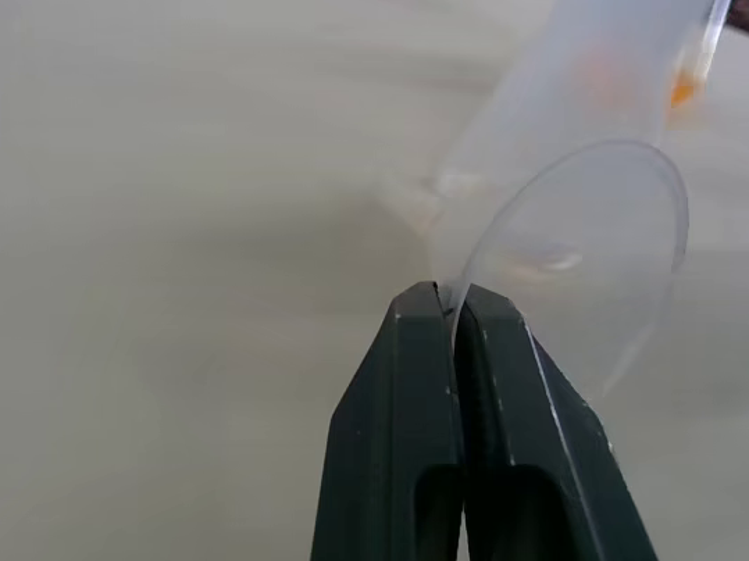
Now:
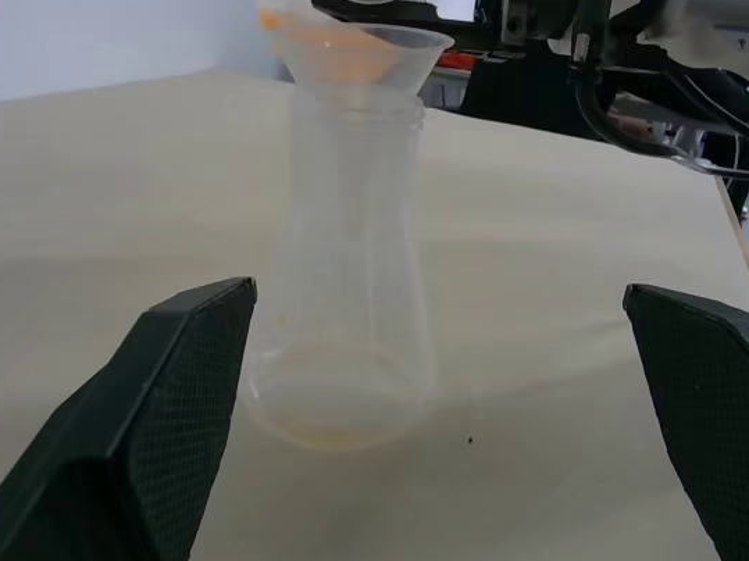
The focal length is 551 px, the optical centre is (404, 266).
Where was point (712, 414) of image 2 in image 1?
on the gripper
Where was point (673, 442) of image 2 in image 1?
on the gripper
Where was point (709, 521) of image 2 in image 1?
on the gripper
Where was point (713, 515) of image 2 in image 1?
on the gripper
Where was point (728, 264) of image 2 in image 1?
out of view
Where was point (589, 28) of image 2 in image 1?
out of view
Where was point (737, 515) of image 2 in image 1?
on the gripper
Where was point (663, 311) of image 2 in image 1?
on the gripper
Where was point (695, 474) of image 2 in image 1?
on the gripper
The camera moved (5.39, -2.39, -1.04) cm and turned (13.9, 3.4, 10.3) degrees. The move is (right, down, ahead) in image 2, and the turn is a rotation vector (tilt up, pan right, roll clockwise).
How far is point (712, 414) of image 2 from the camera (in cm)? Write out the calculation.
Same point in image 1: it moves with the camera, so can't triangulate
Depth ≈ 7.4 cm
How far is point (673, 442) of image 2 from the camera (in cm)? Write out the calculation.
Same point in image 1: it moves with the camera, so can't triangulate
Depth ≈ 8.4 cm
